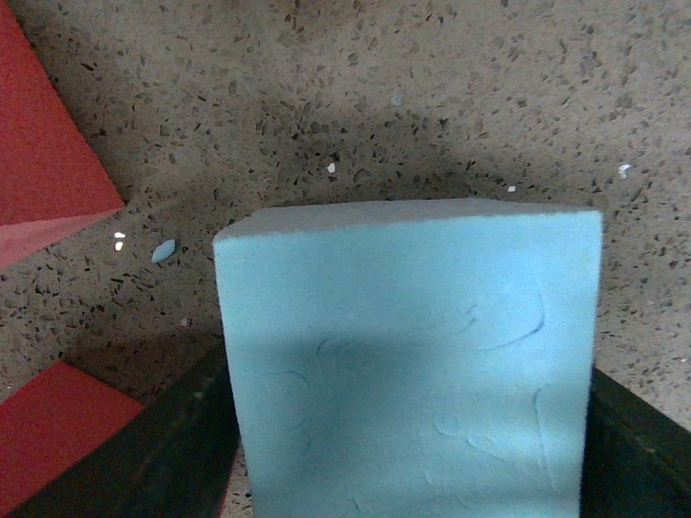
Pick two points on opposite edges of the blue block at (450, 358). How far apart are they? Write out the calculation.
Actual size ≈ 5.7 cm
Opposite edges: (229, 358), (592, 358)
Apparent size = 592 - 229 = 363 px
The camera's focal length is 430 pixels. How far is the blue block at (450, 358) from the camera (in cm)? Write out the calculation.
Depth = focal length * actual size / apparent size = 430 * 5.7 / 363 = 6.8 cm
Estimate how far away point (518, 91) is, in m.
0.120
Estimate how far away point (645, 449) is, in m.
0.066
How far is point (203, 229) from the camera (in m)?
0.117
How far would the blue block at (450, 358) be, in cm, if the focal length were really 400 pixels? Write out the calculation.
Depth = focal length * actual size / apparent size = 400 * 5.7 / 363 = 6.3 cm
